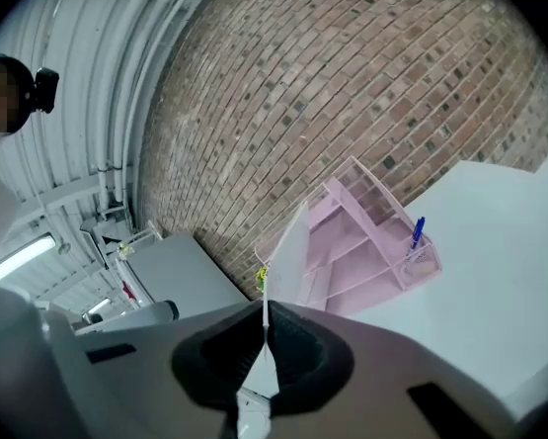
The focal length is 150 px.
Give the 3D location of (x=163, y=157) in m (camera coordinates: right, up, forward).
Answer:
(-0.887, 0.514, 0.993)

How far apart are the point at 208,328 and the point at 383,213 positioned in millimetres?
675

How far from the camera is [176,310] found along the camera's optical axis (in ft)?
0.37

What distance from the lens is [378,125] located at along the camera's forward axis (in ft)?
1.45

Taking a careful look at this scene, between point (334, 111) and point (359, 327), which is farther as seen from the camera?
point (334, 111)

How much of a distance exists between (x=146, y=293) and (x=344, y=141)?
120.8 cm

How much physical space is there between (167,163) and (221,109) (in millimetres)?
669

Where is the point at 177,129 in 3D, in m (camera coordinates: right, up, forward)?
(-0.658, 0.636, 0.834)

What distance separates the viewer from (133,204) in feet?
5.37

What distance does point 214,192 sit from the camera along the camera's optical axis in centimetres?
87.8

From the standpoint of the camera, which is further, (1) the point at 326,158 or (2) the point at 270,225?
(2) the point at 270,225

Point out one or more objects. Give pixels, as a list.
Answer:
- notebook [287,255]
- desk organizer [367,251]

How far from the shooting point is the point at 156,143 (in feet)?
3.22

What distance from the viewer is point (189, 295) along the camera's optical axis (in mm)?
763

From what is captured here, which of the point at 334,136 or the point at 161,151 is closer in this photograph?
the point at 334,136

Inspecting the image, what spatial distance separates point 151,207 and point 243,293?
1.35 m

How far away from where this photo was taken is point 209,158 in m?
0.81

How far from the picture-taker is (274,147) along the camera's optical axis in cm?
64.0
